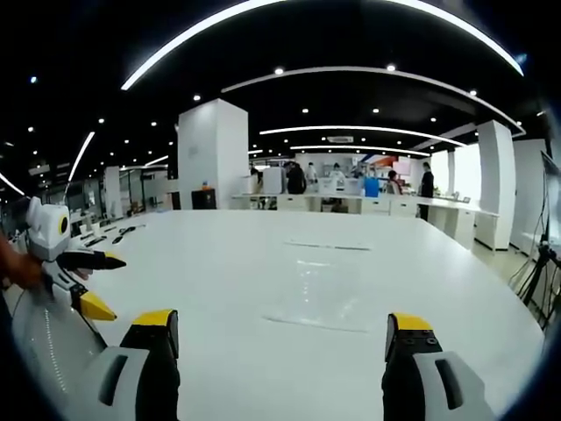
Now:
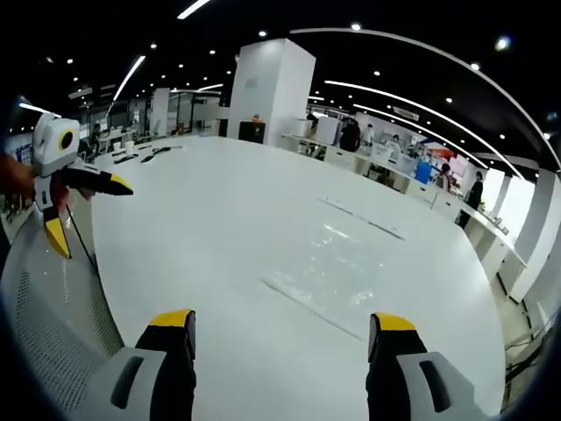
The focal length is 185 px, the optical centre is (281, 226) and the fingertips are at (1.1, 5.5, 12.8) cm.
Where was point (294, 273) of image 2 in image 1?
[286, 304]
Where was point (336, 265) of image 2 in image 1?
[319, 288]
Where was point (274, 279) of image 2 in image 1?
[271, 313]
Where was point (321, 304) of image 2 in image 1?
[318, 318]
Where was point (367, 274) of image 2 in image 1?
[349, 286]
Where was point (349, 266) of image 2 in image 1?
[331, 285]
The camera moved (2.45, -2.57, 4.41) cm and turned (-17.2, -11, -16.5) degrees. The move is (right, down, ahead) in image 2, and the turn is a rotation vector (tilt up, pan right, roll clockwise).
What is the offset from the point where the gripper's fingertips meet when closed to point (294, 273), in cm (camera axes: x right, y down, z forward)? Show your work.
Same point in image 1: (286, 304)
Lens distortion: too large to triangulate
Estimated depth ≈ 29.2 cm
Right of the camera ≈ 2.0 cm
Down from the camera ≈ 7.6 cm
Offset = (right, down, depth) - fingertips = (2.0, 7.6, 29.2) - (1.1, 5.5, 12.8) = (0.9, 2.1, 16.4) cm
Between the fingers? no
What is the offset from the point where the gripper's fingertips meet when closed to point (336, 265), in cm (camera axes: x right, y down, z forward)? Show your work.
Same point in image 1: (319, 288)
Lens distortion: too large to triangulate
Estimated depth ≈ 32.3 cm
Right of the camera ≈ 10.0 cm
Down from the camera ≈ 7.1 cm
Offset = (right, down, depth) - fingertips = (10.0, 7.1, 32.3) - (1.1, 5.5, 12.8) = (8.9, 1.6, 19.5) cm
Between the fingers? no
